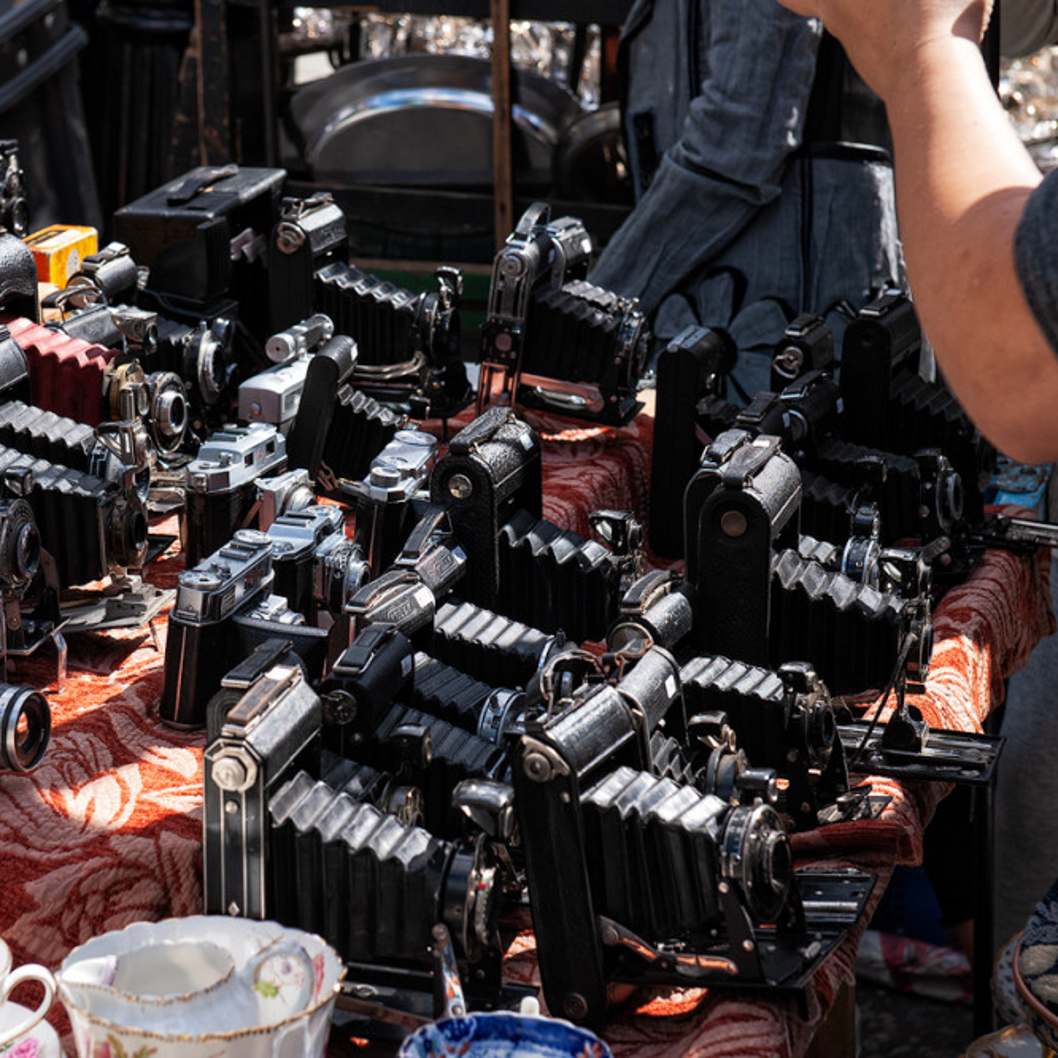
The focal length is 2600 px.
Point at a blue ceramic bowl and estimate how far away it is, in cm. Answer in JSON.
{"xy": [502, 1038], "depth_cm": 104.2}
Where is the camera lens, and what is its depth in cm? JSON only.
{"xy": [758, 860], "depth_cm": 113.6}
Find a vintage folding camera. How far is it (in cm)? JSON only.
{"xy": [658, 861], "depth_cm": 114.6}
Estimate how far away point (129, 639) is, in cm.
151.9
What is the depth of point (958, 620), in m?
1.631
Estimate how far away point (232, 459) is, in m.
1.545
